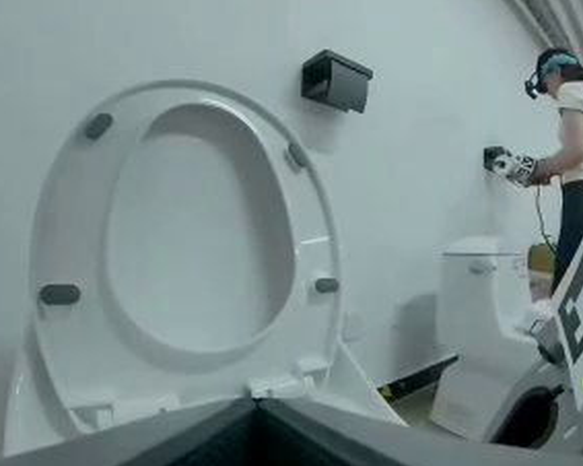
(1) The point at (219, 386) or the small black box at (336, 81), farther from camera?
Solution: The small black box at (336, 81)
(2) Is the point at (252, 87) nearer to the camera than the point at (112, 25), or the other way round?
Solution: The point at (112, 25)
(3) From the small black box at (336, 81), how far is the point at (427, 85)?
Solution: 24.2 inches
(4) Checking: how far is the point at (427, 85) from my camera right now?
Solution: 45.0 inches
